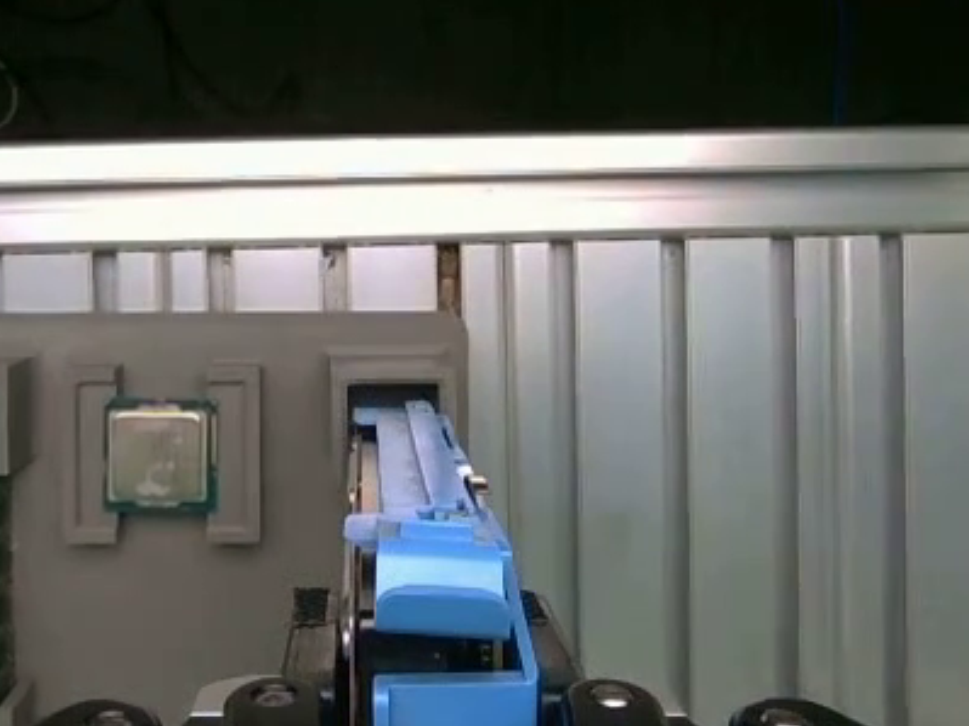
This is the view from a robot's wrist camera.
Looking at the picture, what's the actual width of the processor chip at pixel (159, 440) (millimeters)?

I'd say 34 millimeters.

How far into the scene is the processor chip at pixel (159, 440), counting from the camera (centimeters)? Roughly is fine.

Maybe 31 centimeters.

